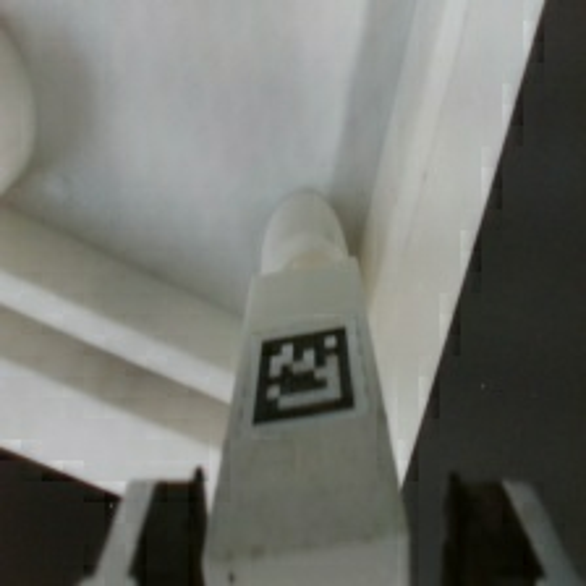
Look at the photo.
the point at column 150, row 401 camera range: 149 millimetres
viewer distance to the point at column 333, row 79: 143 millimetres
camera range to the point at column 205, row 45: 139 millimetres
